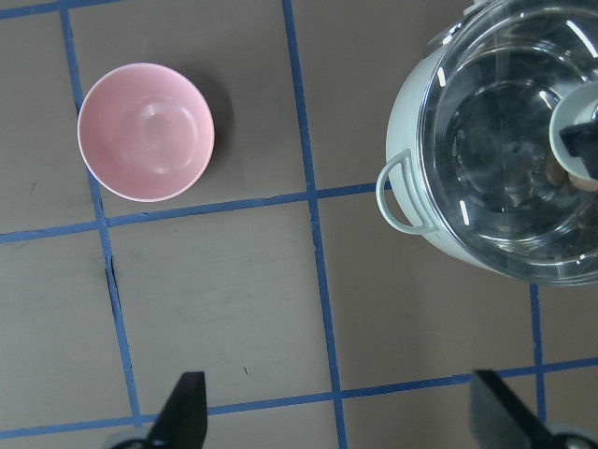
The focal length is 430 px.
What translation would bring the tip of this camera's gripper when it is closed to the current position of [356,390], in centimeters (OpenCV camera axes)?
(5.1, 13.9, 35.1)

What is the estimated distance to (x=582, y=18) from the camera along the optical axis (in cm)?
35.9

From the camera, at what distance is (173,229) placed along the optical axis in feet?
1.612

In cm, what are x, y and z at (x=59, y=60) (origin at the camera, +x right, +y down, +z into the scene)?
(-26.7, -17.9, 47.2)

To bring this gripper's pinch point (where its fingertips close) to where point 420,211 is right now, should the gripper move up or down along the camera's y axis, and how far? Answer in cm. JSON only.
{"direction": "up", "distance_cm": 6.9}

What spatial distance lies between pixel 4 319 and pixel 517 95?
0.617 metres

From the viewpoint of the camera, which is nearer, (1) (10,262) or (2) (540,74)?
(2) (540,74)

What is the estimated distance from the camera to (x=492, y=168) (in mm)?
441

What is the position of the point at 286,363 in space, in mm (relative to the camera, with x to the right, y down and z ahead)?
(-20, 164, 508)

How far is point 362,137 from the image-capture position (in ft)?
1.572

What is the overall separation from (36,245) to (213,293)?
0.686 feet

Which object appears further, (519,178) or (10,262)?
(10,262)

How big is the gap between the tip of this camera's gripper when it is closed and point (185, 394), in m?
0.057

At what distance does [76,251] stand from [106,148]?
0.425 feet

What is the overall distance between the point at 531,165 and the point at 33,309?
1.878 ft

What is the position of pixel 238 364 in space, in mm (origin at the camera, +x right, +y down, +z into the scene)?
(-76, 165, 508)

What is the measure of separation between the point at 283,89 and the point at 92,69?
21.0 cm

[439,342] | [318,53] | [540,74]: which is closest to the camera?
[540,74]

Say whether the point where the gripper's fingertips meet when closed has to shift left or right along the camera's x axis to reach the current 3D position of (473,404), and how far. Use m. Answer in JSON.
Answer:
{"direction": "right", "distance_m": 0.045}

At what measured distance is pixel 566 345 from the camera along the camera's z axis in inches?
19.82

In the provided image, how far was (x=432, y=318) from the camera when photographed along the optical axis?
0.501 m

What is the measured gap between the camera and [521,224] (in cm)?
43.0

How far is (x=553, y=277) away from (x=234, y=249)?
318 mm

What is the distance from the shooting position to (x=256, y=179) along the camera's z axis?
485mm

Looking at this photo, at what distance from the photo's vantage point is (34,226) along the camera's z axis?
492mm

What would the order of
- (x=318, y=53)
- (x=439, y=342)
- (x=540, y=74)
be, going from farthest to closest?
(x=439, y=342) > (x=318, y=53) > (x=540, y=74)

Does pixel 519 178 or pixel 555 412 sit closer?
pixel 519 178
